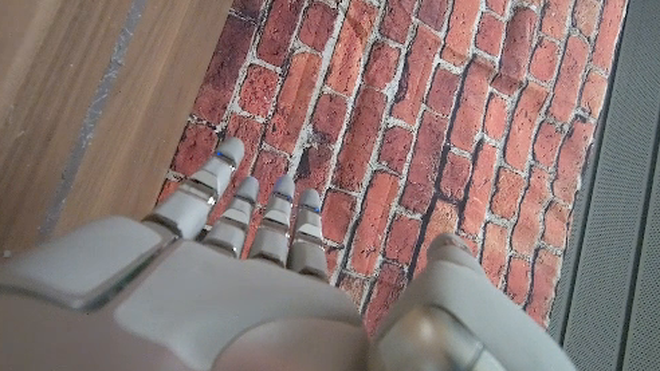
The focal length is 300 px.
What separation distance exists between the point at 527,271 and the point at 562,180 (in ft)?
0.667

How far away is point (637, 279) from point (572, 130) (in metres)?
0.931

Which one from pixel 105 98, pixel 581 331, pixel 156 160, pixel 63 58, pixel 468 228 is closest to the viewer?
pixel 63 58

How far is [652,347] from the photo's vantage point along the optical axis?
1199 mm

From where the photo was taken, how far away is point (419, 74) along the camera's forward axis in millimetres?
609

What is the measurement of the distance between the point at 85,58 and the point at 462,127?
61.8 centimetres

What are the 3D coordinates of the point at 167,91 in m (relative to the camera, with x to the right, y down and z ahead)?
(-0.203, -0.108, 0.357)

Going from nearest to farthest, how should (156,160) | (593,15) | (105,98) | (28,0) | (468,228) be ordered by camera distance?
(28,0)
(105,98)
(156,160)
(468,228)
(593,15)

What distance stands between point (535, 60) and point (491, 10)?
13.9 cm

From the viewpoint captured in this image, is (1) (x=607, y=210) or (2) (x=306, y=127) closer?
(2) (x=306, y=127)

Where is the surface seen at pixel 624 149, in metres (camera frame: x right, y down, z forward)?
(1.162, -0.132, 1.277)

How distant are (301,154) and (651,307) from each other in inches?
59.21

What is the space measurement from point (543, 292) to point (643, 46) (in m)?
1.345

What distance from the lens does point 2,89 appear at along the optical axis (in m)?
0.141

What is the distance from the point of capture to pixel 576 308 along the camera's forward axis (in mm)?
1185

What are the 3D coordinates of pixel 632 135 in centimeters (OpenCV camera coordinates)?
(120.1, -18.2, 128.7)

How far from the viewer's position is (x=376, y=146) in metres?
0.581

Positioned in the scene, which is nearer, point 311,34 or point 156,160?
point 156,160

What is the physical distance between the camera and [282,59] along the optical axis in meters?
0.542

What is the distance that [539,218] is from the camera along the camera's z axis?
67.7cm

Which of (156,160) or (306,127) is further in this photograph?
(306,127)

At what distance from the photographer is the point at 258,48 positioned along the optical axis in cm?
53.0

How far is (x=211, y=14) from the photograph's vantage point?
1.390 feet
